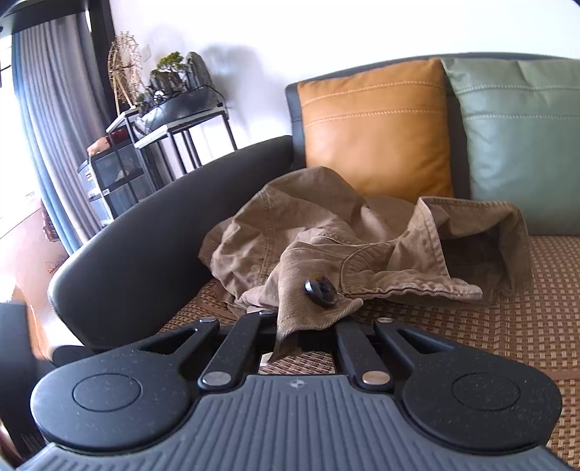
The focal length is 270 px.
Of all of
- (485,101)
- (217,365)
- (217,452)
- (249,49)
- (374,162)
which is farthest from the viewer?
(249,49)

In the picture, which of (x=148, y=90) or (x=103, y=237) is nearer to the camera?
(x=103, y=237)

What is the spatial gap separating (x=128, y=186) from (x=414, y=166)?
151.5cm

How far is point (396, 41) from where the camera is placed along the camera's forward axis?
58.0 centimetres

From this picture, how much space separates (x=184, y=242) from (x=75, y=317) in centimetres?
30.7

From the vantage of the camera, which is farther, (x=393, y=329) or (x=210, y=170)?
(x=210, y=170)

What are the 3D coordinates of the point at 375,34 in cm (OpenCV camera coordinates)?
(22.7, -60.2, 60.0)

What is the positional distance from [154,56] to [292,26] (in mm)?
964

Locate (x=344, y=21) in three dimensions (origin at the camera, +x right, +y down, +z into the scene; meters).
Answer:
(0.145, -0.670, 0.620)

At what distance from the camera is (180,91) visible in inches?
36.62

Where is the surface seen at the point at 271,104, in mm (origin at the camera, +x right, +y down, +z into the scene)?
(-98, -512, 930)

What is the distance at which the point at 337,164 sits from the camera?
636 mm

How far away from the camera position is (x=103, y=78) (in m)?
1.386

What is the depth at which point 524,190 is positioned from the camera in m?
0.387

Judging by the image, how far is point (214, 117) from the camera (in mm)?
1017

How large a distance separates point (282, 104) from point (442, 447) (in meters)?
1.027

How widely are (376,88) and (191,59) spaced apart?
0.778 m

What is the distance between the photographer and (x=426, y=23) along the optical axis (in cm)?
50.0

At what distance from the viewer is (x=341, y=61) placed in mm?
704

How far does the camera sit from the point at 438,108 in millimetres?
460

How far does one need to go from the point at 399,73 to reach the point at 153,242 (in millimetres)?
652

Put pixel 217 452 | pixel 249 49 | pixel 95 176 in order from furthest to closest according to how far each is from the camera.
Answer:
pixel 95 176 → pixel 249 49 → pixel 217 452

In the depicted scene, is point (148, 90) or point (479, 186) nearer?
point (479, 186)
